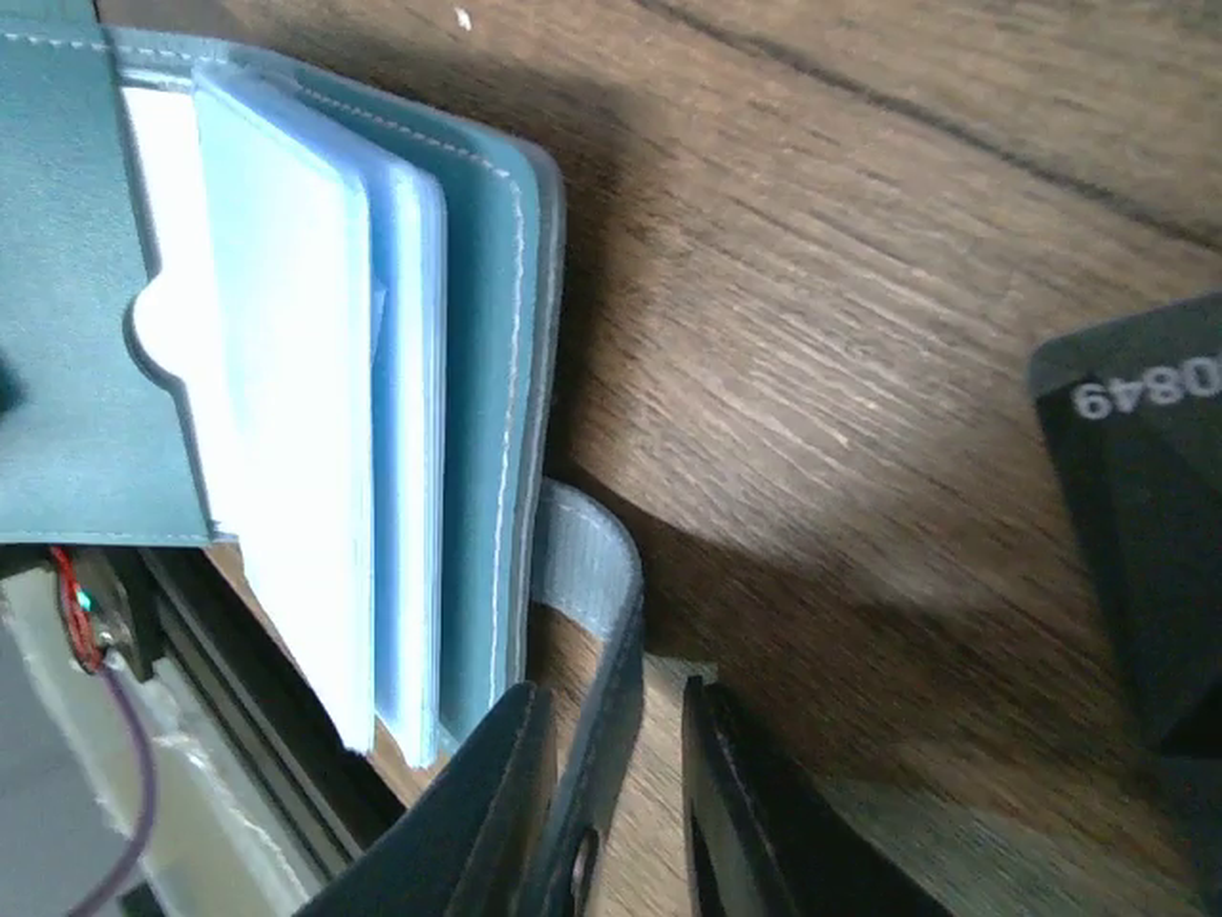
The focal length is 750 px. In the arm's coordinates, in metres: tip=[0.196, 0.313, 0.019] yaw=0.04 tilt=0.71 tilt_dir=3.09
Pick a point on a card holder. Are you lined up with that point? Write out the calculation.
Card holder: pixel (100, 467)
Spot straight below the gripper: (628, 720)
Offset right in the picture ~ -0.121 m
Offset up in the picture ~ 0.011 m
Picture right, in the arm's axes = (cos(yaw), sin(yaw)) = (cos(0.04), sin(0.04)) = (0.999, 0.040)
Picture up, in the arm's axes = (-sin(yaw), cos(yaw)) = (-0.040, 0.999)
Move = offset right * picture right + offset up * picture up = -0.121 * (0.999, 0.040) + 0.011 * (-0.040, 0.999) = (-0.121, 0.006) m
Goal = tip + move = (0.196, 0.313) + (-0.121, 0.006) = (0.075, 0.319) m
Length of the move = sqrt((-0.121)**2 + 0.006**2) = 0.121 m
Lined up (within 0.02 m)? 0.121 >= 0.02, so no
